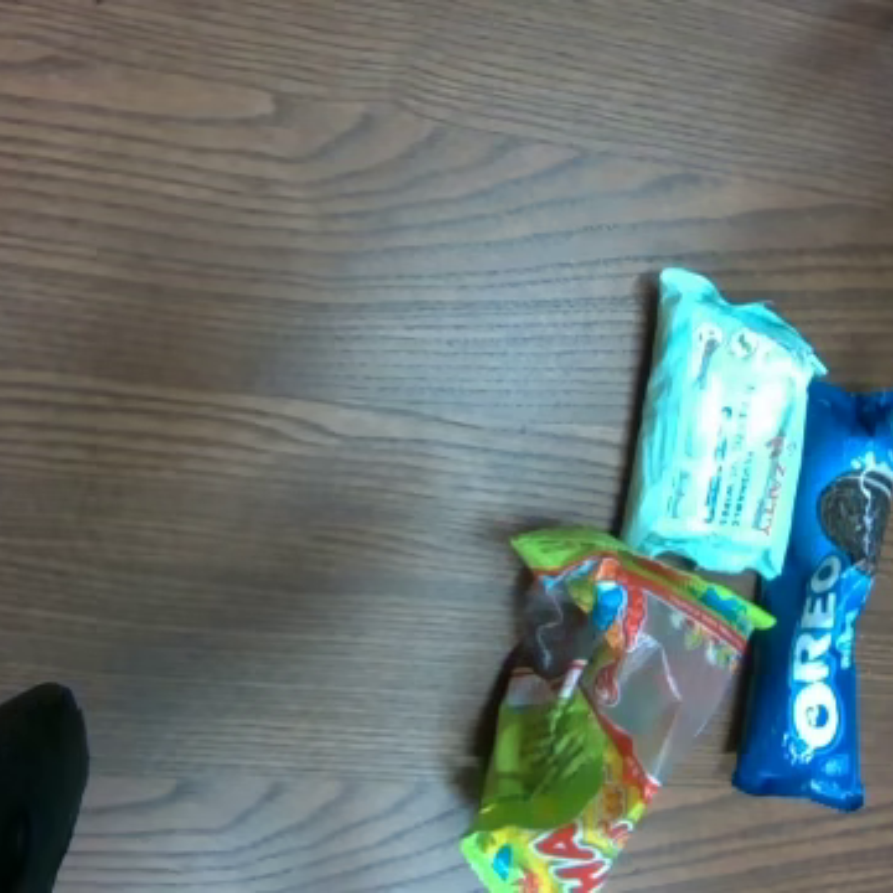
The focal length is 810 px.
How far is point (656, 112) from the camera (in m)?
0.36
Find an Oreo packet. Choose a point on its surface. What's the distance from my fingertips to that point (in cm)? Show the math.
Where the fingertips would meet: pixel (488, 734), depth ≈ 9.5 cm
Oreo packet: pixel (799, 760), depth ≈ 35.4 cm
Ahead = object depth - fingertip depth = 35.4 - 9.5 = 25.9 cm
Right of the fingertips ≈ 13.5 cm
Down from the fingertips ≈ 10.4 cm
Straight-line distance = √(ahead² + right² + down²) = √(25.9² + 13.5² + 10.4²) = 31.0 cm
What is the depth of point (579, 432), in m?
0.36
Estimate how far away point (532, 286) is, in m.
0.35
